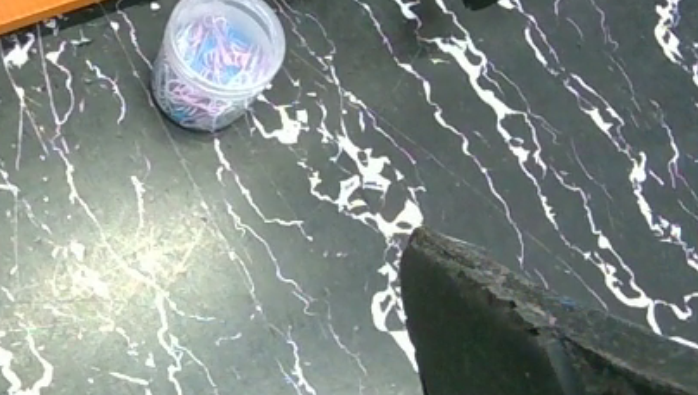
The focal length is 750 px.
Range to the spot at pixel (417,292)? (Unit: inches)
Roughly 5.7 in

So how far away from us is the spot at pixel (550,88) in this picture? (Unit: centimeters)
Roughly 49.8 cm

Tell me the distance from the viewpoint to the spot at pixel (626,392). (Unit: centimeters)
Roughly 8.1 cm

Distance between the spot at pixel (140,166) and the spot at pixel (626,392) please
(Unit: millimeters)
Roughly 326 mm

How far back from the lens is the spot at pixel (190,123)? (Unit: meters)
Roughly 0.384 m

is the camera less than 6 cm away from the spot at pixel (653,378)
No

